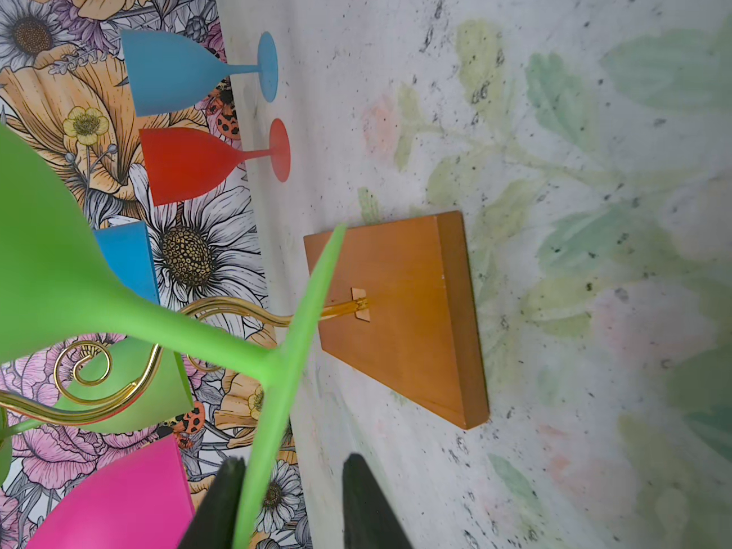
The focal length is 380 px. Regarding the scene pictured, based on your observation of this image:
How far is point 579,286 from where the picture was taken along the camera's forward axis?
0.19 metres

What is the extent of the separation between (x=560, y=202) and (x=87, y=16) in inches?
28.70

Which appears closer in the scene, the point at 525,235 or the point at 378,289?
the point at 525,235

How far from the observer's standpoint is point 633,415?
0.596 feet

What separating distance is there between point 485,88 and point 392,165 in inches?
3.54

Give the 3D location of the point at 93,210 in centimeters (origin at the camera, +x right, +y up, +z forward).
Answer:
(-44.4, 9.8, 54.4)

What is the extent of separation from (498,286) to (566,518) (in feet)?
0.38

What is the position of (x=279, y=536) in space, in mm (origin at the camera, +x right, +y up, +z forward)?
(-169, -468, 719)

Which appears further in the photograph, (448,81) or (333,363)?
(333,363)

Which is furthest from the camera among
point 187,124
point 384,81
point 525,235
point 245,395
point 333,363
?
point 245,395

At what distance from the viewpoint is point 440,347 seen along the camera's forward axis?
0.801ft

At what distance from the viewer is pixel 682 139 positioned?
14.9cm

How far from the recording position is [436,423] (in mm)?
301

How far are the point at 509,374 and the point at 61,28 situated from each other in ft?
2.46

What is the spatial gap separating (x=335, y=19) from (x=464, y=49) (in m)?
0.15

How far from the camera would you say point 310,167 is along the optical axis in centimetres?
40.6

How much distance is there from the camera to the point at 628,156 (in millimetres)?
162

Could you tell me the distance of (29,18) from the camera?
49.0 cm

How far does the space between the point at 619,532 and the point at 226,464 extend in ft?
0.64

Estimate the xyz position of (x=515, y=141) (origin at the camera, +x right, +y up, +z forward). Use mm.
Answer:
(69, 60, 198)

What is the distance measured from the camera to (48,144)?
1.672 feet

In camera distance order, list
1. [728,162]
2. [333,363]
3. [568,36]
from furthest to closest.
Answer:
[333,363] → [568,36] → [728,162]

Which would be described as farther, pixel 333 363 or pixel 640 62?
pixel 333 363
